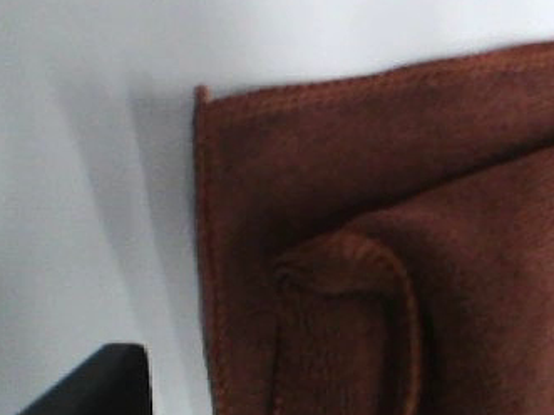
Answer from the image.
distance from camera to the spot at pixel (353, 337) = 172 millimeters
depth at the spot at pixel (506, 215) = 178 millimeters
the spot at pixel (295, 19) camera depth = 170 millimeters
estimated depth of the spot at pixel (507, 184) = 181 millimeters
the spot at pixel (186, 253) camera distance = 167 millimeters
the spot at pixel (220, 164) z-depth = 166 millimeters
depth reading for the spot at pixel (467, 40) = 182 millimeters
